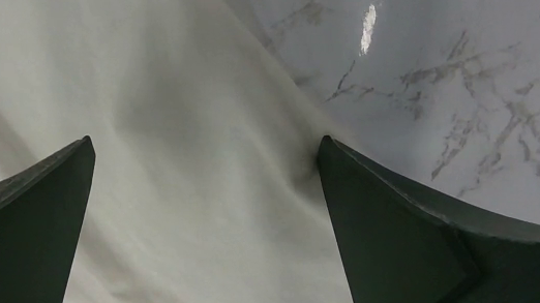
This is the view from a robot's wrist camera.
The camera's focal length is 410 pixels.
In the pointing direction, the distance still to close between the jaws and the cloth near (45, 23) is 4.9 centimetres.
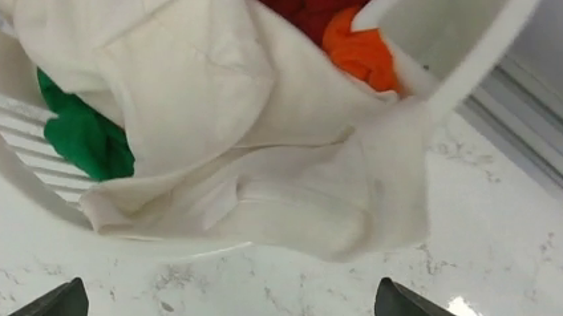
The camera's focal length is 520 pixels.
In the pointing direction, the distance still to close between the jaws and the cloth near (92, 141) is 22.6 centimetres.
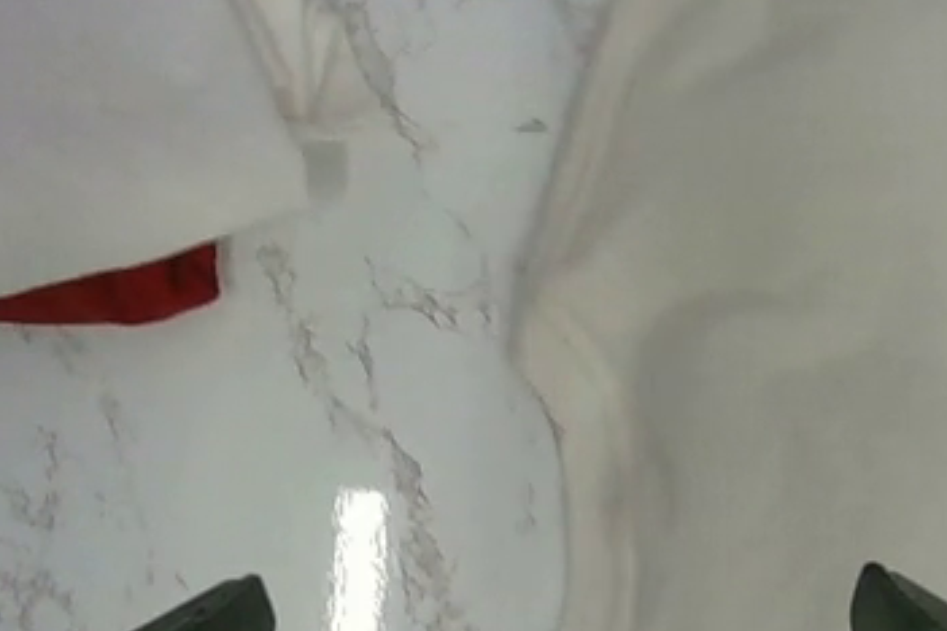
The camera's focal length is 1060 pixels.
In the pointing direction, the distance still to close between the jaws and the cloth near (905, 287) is 23.8 centimetres.
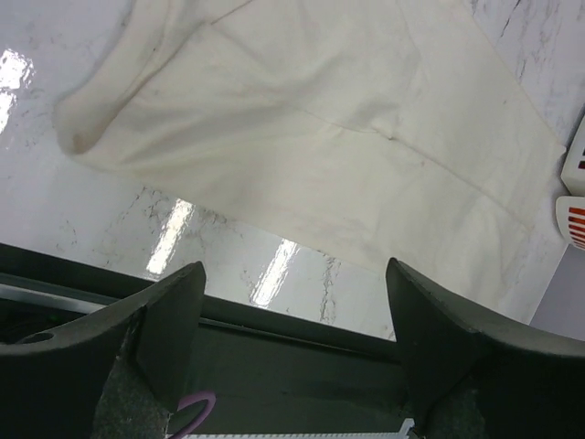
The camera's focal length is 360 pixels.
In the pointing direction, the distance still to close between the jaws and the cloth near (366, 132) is 23.4 centimetres.
